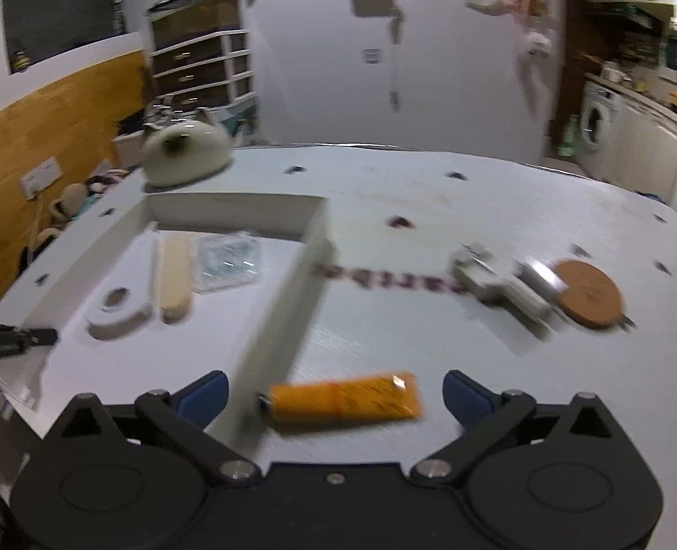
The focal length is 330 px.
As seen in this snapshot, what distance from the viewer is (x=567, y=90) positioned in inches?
86.21

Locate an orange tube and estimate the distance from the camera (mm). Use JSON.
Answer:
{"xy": [345, 401], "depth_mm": 212}

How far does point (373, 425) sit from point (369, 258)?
0.595 ft

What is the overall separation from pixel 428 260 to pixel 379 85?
1.01m

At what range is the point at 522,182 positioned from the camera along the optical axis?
18.64 inches

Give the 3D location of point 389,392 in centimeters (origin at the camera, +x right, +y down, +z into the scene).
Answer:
(3.5, 8.1, 22.0)

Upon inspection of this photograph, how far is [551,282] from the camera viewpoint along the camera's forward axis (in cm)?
25.4

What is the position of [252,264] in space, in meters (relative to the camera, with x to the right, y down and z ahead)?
(-0.090, -0.012, 0.344)

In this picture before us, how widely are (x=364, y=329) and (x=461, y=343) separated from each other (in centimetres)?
8.3

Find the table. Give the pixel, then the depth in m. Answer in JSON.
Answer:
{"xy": [421, 339], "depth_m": 0.265}

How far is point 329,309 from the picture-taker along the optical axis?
29.7 cm

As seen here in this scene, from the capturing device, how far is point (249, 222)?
387mm

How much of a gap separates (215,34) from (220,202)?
919 millimetres

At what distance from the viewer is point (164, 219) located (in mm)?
421

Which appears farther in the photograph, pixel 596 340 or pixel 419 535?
pixel 596 340

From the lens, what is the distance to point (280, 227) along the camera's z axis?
37.9 centimetres

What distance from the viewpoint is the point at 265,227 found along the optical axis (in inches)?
15.15

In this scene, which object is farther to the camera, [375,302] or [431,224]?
[431,224]

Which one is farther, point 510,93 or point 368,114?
point 368,114
